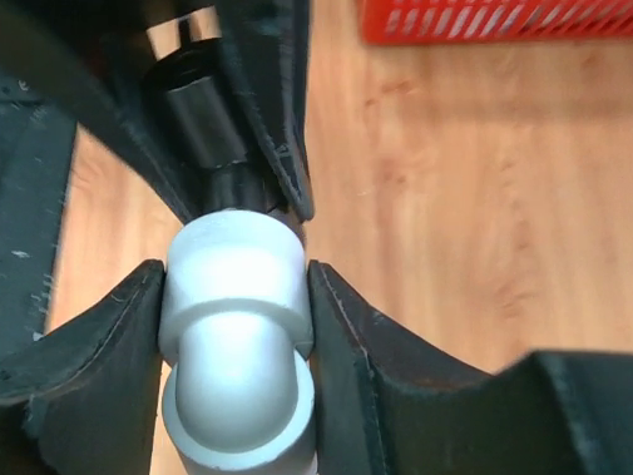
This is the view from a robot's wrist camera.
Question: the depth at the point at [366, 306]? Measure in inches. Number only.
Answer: 4.4

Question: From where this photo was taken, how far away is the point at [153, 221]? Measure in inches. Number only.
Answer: 16.9

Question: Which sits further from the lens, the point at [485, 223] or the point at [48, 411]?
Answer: point at [485, 223]

